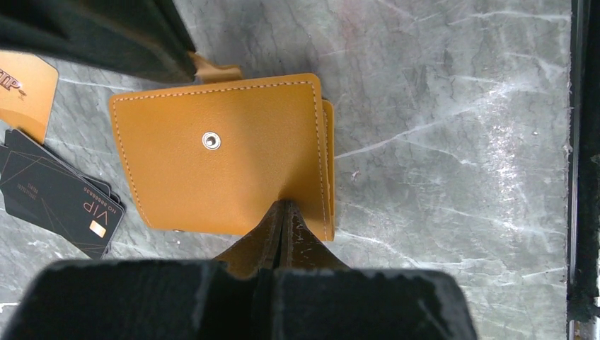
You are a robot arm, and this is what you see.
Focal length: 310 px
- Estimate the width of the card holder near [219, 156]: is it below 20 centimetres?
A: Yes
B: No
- A
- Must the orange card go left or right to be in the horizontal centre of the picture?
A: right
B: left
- A
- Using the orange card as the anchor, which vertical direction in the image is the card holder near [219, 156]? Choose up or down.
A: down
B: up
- A
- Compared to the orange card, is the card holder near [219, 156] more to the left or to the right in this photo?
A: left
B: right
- B
